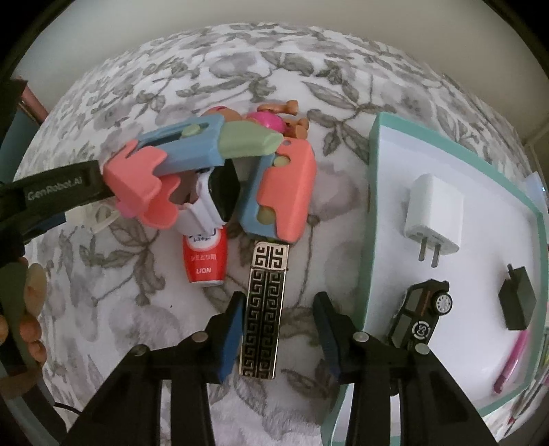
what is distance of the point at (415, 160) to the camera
5.6 inches
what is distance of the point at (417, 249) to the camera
5.0 inches
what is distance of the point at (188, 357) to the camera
2.4 inches
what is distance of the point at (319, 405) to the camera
4.2 inches
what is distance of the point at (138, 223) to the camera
5.5 inches
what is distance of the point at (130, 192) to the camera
2.9 inches
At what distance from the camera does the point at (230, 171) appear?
4.7 inches
